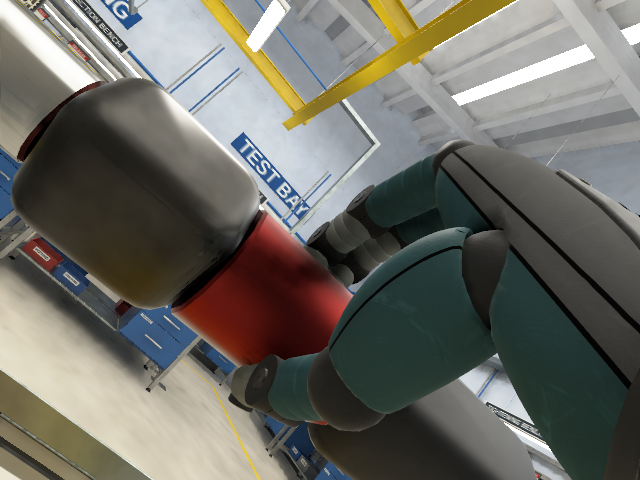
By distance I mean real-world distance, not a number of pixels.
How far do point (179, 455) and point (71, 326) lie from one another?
61.60 inches

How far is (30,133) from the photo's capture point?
0.356 feet

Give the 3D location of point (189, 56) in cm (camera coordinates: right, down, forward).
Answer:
(-243.6, -342.5, 835.4)

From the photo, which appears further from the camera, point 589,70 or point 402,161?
point 402,161

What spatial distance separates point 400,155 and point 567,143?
338.7cm

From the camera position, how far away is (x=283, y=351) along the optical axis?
0.419ft

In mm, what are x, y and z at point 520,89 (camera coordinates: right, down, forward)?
(3372, -2531, 7527)

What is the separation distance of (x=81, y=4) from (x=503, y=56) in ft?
19.564

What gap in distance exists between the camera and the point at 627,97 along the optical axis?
5.931 metres

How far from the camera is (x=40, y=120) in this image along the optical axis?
0.108 m

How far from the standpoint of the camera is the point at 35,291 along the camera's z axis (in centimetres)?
404.9

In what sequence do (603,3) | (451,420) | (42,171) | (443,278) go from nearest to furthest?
(443,278)
(42,171)
(451,420)
(603,3)

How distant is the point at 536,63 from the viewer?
690.5 cm

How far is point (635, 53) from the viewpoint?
570.7cm

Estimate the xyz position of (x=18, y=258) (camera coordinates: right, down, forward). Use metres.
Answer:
(-3.056, 0.188, 4.536)

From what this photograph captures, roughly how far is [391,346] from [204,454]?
4.413 metres

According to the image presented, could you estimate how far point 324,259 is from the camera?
15.9cm

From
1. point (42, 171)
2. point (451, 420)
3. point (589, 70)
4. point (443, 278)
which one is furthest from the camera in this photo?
point (589, 70)

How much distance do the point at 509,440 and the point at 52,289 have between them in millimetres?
5227

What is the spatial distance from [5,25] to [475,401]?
0.612 ft

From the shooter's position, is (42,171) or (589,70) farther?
(589,70)

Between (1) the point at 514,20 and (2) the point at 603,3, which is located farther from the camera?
(1) the point at 514,20

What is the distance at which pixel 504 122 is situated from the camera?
8.059 meters
